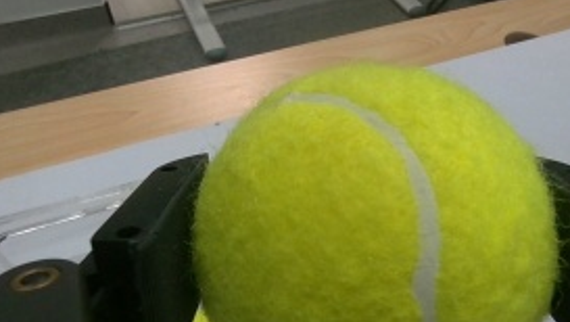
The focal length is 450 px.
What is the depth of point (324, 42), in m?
0.463
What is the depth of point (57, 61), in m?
1.429
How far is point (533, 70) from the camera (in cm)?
42.3
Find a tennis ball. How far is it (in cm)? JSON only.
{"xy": [374, 245], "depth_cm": 7.0}
